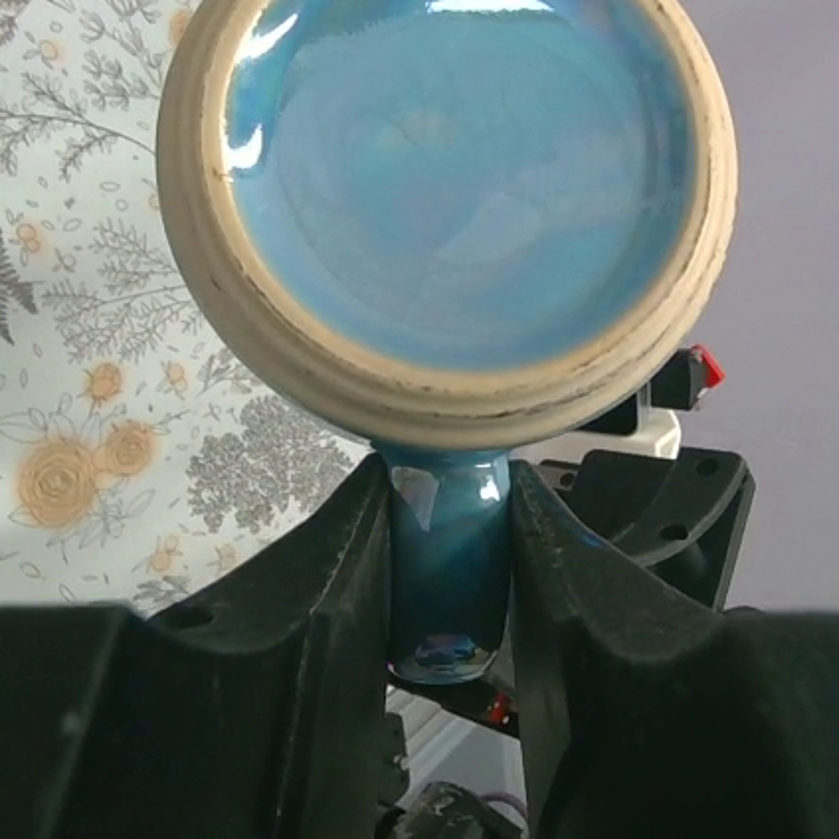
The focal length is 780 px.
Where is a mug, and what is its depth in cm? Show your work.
Location: (448, 149)
Edges: (252, 367), (729, 114)
Size in pixels = √((729 − 252)² + (367 − 114)²) = 540 px
Actual size ≈ 7.5 cm
Depth = focal length × actual size / size in pixels = 780 × 7.5 / 540 = 10.8 cm
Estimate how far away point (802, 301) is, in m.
0.578
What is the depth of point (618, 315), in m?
0.103
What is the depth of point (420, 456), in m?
0.116
